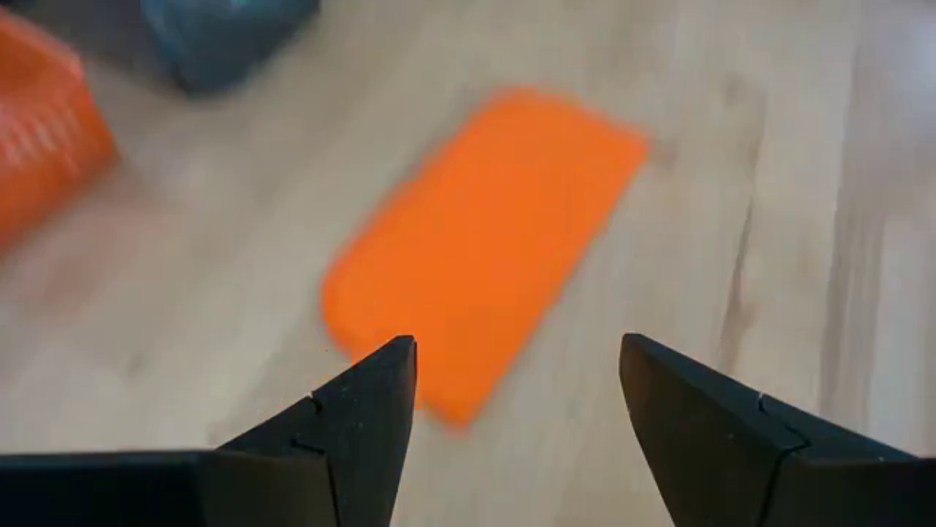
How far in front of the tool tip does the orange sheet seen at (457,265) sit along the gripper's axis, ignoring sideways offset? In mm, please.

around 128 mm

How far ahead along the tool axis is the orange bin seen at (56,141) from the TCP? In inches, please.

around 5.2 in

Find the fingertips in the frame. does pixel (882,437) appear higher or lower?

lower

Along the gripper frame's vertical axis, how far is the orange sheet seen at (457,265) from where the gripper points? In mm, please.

25 mm down

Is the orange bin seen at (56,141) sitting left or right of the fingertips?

left

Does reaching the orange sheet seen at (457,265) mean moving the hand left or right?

left

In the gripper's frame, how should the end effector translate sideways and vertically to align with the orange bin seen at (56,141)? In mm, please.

208 mm left, then 36 mm up

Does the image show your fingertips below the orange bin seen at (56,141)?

yes

